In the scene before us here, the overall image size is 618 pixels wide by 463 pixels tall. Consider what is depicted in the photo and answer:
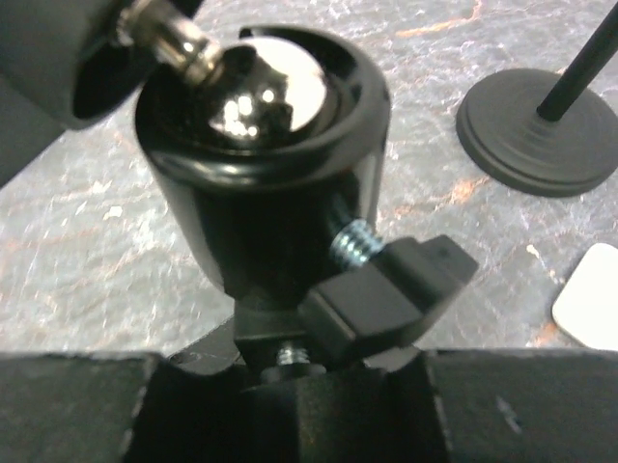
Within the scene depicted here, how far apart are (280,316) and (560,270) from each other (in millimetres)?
211

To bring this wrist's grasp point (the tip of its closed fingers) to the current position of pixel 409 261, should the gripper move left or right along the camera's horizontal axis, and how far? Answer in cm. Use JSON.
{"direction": "right", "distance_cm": 2.0}

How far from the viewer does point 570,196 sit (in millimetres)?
251

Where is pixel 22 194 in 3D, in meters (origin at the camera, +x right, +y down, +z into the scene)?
(-0.190, -0.025, 0.248)

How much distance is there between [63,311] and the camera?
0.696 ft

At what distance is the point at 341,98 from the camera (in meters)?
0.07

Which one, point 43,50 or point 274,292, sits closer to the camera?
point 43,50

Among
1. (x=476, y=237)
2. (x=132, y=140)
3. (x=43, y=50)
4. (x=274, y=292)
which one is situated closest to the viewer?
(x=43, y=50)

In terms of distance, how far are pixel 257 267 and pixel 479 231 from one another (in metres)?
0.20

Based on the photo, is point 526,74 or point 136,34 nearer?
point 136,34

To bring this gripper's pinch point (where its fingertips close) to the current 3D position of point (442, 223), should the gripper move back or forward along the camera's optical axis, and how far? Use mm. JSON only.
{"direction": "forward", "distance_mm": 93}

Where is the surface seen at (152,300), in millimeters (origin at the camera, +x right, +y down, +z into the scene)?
(-89, 39, 216)

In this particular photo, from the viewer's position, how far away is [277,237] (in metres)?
0.07

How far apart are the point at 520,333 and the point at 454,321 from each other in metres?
0.04

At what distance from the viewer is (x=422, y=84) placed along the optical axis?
0.30 m

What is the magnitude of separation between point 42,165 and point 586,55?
35.5 centimetres

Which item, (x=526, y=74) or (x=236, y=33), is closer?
(x=526, y=74)

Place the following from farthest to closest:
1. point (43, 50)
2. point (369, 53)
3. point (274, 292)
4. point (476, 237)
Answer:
point (369, 53) > point (476, 237) > point (274, 292) > point (43, 50)

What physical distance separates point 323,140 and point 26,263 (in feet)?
0.78

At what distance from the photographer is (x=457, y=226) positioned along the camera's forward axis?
0.791 feet

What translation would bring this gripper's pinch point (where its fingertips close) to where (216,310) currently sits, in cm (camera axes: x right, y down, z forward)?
(-4.9, 2.3, 6.5)

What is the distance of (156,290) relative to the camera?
0.22 m

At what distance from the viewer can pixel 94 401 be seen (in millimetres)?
32

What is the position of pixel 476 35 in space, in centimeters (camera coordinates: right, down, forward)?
(15.0, -17.5, 33.2)

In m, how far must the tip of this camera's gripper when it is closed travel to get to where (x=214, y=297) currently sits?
0.09

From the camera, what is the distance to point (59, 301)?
0.21 meters

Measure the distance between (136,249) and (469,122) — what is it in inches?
9.43
